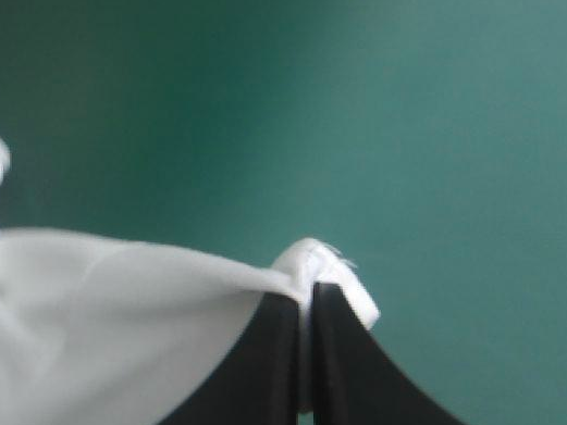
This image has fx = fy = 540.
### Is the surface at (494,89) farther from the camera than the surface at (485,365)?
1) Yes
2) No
1

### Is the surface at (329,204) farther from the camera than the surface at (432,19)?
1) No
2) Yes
1

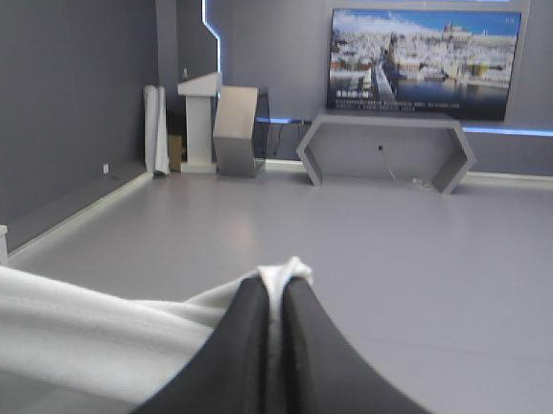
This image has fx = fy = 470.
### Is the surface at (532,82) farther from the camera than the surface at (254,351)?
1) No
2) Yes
2

